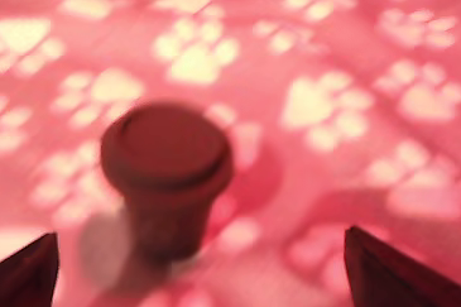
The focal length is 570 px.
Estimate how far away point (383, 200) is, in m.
0.18
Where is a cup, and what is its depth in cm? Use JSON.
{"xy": [167, 157], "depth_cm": 14.2}
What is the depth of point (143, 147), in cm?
14.5
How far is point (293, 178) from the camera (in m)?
0.19
